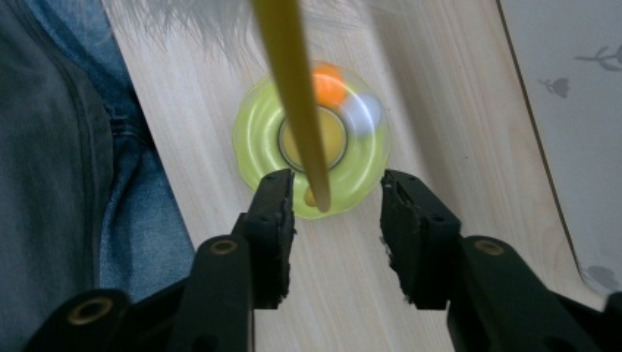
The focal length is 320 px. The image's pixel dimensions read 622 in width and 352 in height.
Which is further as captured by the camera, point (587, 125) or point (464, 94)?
point (464, 94)

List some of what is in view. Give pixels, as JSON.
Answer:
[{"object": "thin yellow stick", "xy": [294, 88]}]

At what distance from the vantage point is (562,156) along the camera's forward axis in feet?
0.66

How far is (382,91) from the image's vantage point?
8.75 inches

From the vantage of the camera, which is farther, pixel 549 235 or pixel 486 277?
pixel 549 235

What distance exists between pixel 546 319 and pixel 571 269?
0.779 feet

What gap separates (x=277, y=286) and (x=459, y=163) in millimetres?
188

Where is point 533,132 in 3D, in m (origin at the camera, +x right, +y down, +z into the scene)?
(0.158, -0.030, 0.224)

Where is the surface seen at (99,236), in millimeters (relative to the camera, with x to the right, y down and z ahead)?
(-167, 48, 249)

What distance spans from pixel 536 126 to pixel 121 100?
0.33 meters

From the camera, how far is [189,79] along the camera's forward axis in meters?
0.22

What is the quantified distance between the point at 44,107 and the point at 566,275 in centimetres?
38.4

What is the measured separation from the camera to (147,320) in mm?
63

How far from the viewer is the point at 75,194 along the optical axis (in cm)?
22.6

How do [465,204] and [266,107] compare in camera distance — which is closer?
[266,107]

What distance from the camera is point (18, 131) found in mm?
199

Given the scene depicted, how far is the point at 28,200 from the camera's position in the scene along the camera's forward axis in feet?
0.68

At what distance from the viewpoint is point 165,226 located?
0.27 meters
